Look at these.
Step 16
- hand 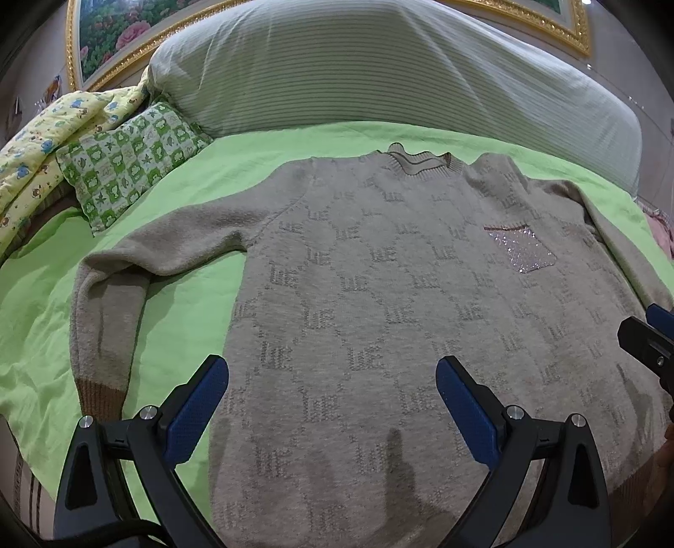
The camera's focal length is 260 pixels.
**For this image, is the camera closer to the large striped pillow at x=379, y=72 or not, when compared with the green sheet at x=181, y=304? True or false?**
false

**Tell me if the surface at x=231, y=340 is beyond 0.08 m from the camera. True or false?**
true

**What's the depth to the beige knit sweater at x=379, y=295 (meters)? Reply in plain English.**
0.240 m or so.

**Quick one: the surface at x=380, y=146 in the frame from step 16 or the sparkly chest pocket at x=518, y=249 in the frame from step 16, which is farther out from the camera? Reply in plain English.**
The surface at x=380, y=146 in the frame from step 16, by depth.

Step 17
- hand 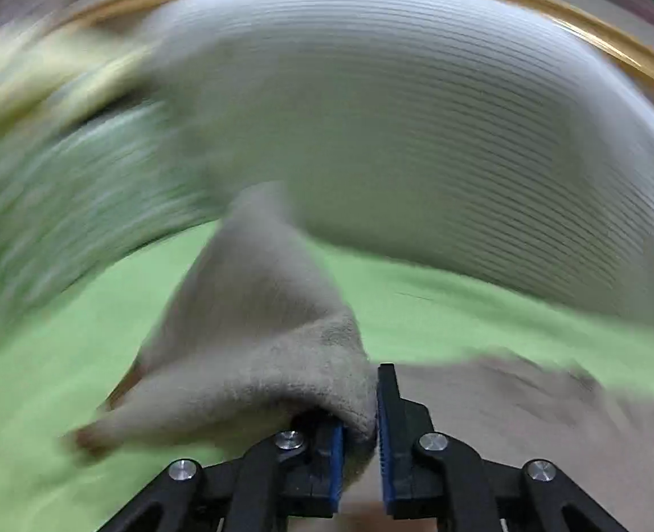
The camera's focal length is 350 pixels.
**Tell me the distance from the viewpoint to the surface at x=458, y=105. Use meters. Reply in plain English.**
Depth: 0.332 m.

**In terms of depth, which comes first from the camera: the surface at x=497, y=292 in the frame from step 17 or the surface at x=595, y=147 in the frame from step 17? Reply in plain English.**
That's the surface at x=595, y=147 in the frame from step 17.

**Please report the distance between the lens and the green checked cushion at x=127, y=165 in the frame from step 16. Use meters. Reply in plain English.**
The green checked cushion at x=127, y=165 in the frame from step 16 sits about 0.385 m away.

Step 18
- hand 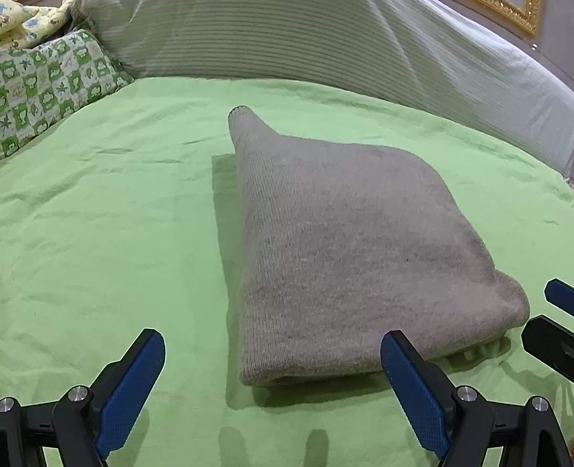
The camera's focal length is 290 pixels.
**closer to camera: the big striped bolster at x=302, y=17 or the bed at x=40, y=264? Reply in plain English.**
Should be the bed.

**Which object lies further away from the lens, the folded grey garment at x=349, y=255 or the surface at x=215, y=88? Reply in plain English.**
That's the surface at x=215, y=88.

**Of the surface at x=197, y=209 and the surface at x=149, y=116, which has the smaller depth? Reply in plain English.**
The surface at x=197, y=209 is in front.

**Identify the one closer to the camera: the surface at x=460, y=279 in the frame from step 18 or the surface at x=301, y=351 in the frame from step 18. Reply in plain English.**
The surface at x=301, y=351 in the frame from step 18, by the look of it.

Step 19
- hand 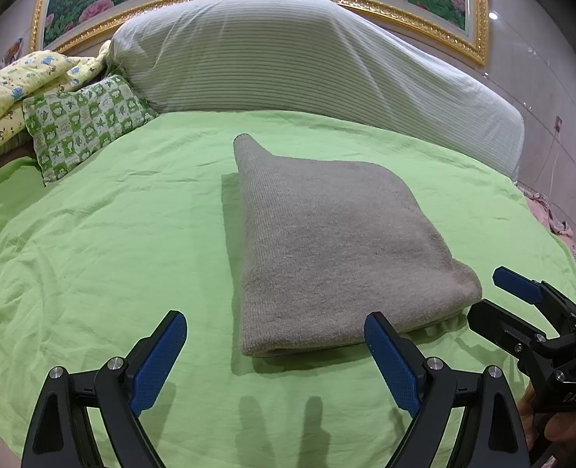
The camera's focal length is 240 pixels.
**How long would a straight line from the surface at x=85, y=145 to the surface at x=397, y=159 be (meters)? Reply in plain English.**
approx 0.710 m

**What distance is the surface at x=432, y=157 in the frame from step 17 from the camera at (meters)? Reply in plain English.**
0.377 m.

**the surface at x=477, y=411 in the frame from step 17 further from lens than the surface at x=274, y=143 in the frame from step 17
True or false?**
false

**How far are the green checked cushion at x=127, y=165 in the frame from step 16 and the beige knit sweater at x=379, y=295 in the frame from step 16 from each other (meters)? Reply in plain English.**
About 0.581 m apart.

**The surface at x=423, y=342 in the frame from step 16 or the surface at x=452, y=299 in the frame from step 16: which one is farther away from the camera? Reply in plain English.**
The surface at x=452, y=299 in the frame from step 16 sits farther back.

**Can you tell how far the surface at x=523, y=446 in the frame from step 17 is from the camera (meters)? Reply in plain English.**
It's roughly 0.263 m from the lens.

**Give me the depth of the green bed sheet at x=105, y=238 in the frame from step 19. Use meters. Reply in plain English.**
Looks like 0.227 m.

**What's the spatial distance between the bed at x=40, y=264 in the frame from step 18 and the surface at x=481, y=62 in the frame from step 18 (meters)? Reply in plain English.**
Around 0.897 m, point to point.

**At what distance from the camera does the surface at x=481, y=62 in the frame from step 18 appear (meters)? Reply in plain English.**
0.520 m from the camera.

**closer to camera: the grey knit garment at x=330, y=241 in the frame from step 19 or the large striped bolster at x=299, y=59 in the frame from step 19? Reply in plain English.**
That's the grey knit garment.

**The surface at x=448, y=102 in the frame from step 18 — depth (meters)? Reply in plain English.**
Depth: 0.566 m.

